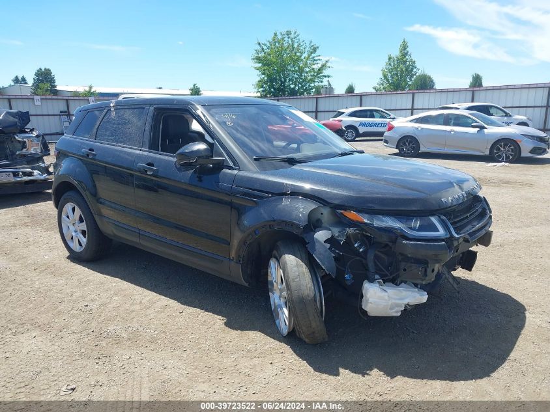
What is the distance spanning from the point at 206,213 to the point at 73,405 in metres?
1.68

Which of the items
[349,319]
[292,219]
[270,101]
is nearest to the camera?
[292,219]

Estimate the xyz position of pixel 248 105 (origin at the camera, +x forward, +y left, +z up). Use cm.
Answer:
(445, 26, 100)

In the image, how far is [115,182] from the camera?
456cm

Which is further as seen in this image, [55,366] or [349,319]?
[349,319]

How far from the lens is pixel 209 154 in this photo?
3.64 metres

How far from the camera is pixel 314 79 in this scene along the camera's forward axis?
42091 millimetres

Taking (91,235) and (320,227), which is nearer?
(320,227)

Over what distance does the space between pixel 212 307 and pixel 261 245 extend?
0.85 meters

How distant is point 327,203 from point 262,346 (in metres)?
1.19

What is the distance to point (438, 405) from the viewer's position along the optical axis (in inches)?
105

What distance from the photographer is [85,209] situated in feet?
16.3

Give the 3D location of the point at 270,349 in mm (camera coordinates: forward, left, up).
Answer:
(3326, 36, -1063)

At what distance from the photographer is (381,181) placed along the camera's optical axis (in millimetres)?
3240

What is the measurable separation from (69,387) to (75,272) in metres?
2.23

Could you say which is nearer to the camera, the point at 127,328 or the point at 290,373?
the point at 290,373

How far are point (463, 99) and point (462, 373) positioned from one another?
23.2 meters

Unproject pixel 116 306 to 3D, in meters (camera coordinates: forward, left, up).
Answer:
(4.09, 1.45, -0.92)

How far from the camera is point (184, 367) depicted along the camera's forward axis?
3.13 metres

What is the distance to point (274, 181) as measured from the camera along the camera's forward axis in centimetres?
340

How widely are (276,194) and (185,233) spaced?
108 centimetres

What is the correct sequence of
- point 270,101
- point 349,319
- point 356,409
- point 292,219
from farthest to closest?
point 270,101 > point 349,319 > point 292,219 > point 356,409

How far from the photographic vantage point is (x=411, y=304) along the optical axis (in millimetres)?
3054
